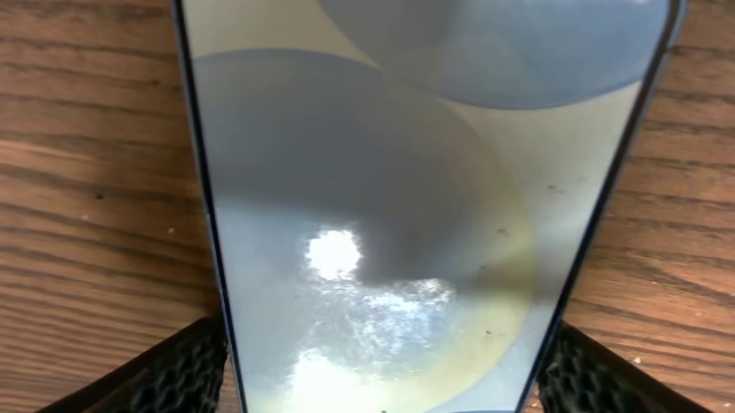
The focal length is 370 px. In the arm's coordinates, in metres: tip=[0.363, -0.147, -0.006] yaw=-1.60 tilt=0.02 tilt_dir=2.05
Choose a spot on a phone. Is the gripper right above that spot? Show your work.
Phone: at (415, 125)
Spot straight below the gripper: (364, 339)
Error right in the image ≈ 0.008 m
Error up in the image ≈ 0.057 m
Image right, in the arm's axes = (cos(yaw), sin(yaw)) = (cos(-1.60), sin(-1.60)) = (-0.029, -1.000)
Image up, in the arm's axes = (-sin(yaw), cos(yaw)) = (1.000, -0.029)
Move = error right · image right + error up · image up = 0.008 · (-0.029, -1.000) + 0.057 · (1.000, -0.029) = (0.057, -0.010) m
Target = tip + move = (0.363, -0.147) + (0.057, -0.010) = (0.420, -0.157) m
Distance to move = √(0.057² + (-0.010)²) = 0.058 m
Lined up (within 0.02 m)? 0.058 ≥ 0.02, so no
